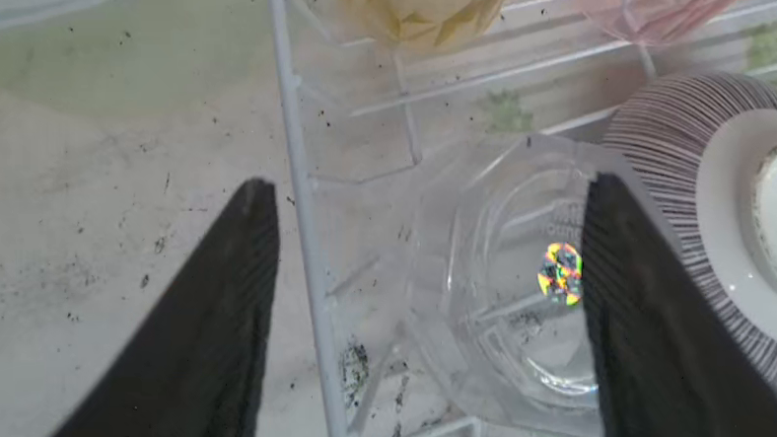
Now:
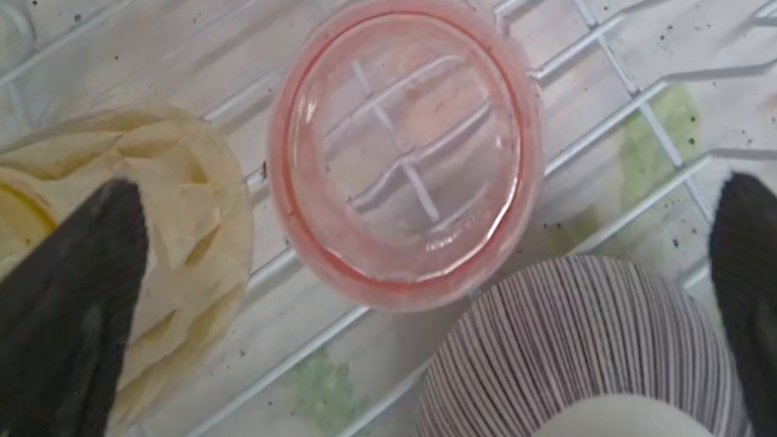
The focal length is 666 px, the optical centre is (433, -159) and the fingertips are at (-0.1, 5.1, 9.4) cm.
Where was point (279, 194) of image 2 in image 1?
out of view
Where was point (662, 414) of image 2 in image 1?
out of view
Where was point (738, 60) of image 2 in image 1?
out of view
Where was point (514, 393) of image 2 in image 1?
[716, 99]
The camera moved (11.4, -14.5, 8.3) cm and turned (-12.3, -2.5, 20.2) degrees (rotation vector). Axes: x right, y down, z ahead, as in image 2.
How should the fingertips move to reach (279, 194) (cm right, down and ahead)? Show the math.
In image 1: out of view, so can't triangulate
Depth ≈ 14.7 cm
Right of the camera ≈ -3.4 cm
Down from the camera ≈ 7.3 cm
Offset = (right, down, depth) − fingertips = (-3.4, 7.3, 14.7) − (-0.1, 5.1, 9.4) = (-3.3, 2.2, 5.3) cm
Between the fingers? no
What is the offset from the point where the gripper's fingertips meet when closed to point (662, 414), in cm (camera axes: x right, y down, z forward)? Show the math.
In image 1: out of view, so can't triangulate
Depth ≈ 16.9 cm
Right of the camera ≈ 5.8 cm
Down from the camera ≈ 13.6 cm
Offset = (right, down, depth) − fingertips = (5.8, 13.6, 16.9) − (-0.1, 5.1, 9.4) = (5.9, 8.5, 7.5) cm
Between the fingers? no
